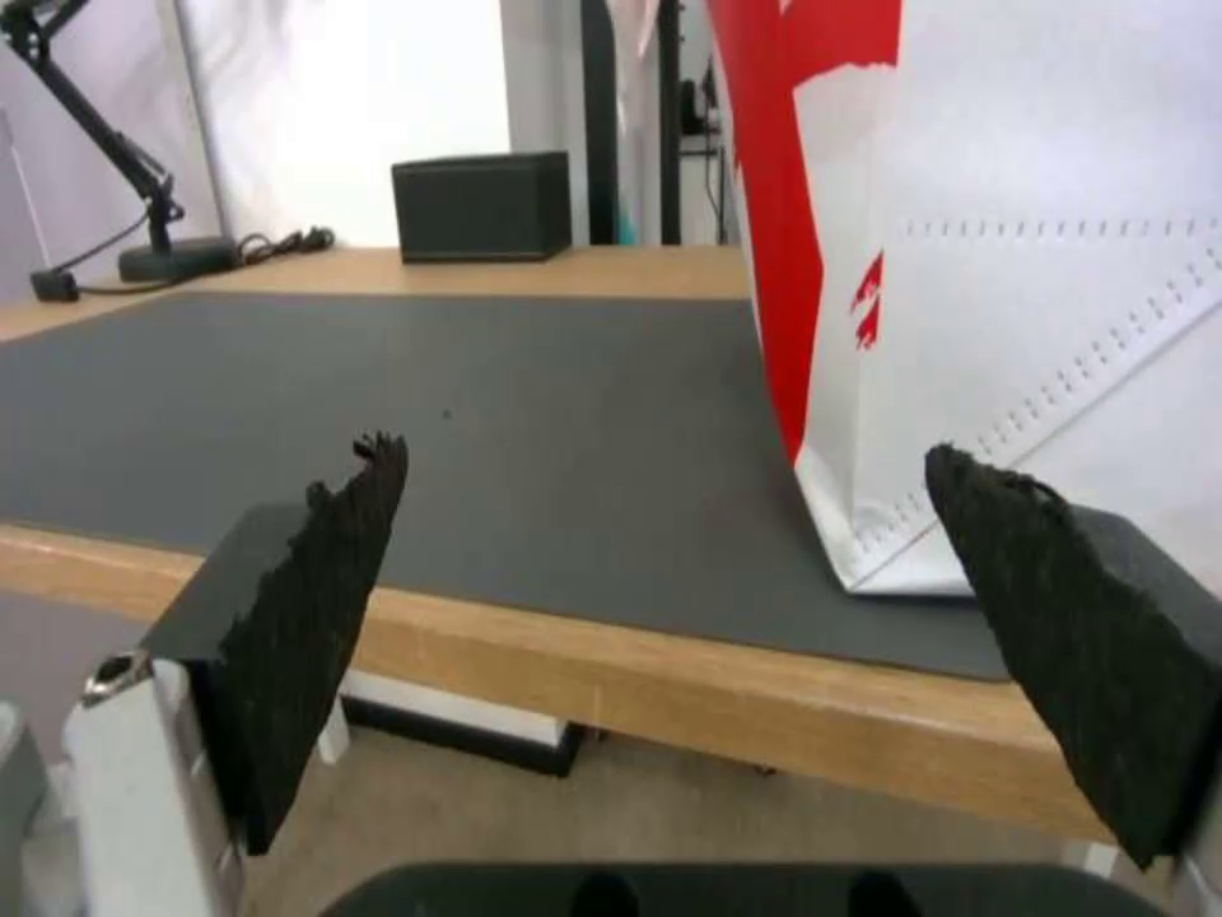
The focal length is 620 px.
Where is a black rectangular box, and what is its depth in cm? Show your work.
Location: (469, 208)
Endpoints: (397, 214), (570, 204)
Apparent span = sqrt((570 - 397)^2 + (214 - 204)^2) = 173 px
Physical span ≈ 22.7 cm
Distance from the camera = focal length * physical span / apparent span = 620 * 22.7 / 173 = 81.4 cm
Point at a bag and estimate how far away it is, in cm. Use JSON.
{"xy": [978, 182], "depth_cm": 19.3}
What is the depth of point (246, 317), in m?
0.619
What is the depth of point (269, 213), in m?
1.034
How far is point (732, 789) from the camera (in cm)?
120.1
